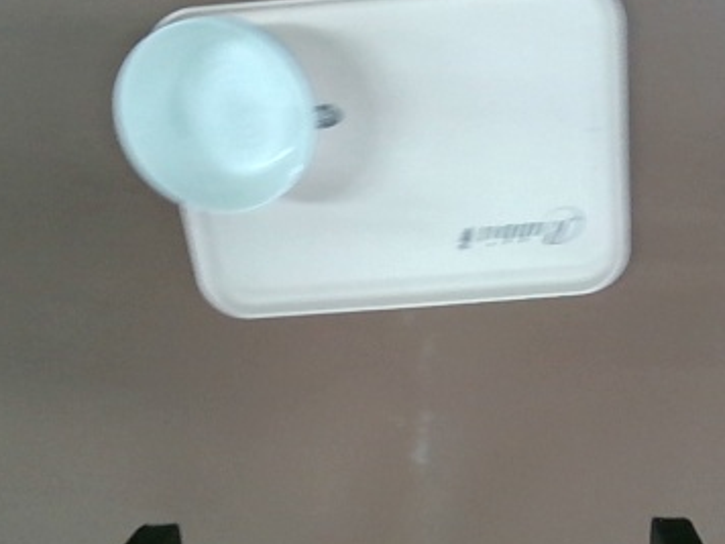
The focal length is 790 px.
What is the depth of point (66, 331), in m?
0.59
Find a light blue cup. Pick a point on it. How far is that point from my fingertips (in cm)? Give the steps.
Where the fingertips would meet: pixel (421, 535), depth ≈ 16.4 cm
Light blue cup: pixel (212, 104), depth ≈ 51.0 cm
Ahead = object depth - fingertip depth = 51.0 - 16.4 = 34.6 cm
Right of the fingertips ≈ -15.7 cm
Down from the fingertips ≈ -14.8 cm
Straight-line distance = √(ahead² + right² + down²) = √(34.6² + (-15.7)² + (-14.8)²) = 40.8 cm
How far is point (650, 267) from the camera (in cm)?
56.7
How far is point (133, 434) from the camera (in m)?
0.62
